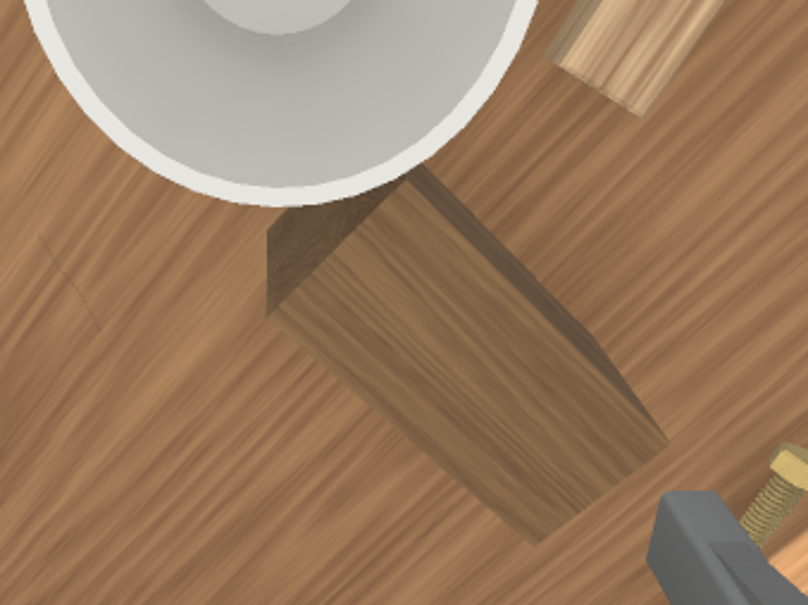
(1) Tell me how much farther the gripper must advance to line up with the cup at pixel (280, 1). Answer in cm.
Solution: ~13.0 cm
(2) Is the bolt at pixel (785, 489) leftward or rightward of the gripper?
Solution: right
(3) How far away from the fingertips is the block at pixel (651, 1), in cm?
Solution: ~15.2 cm
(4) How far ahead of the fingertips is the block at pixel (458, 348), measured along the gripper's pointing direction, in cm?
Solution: ~7.7 cm
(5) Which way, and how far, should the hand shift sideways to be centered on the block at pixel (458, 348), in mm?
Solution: right: 38 mm
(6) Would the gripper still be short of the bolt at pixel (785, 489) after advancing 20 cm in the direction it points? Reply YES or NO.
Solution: NO
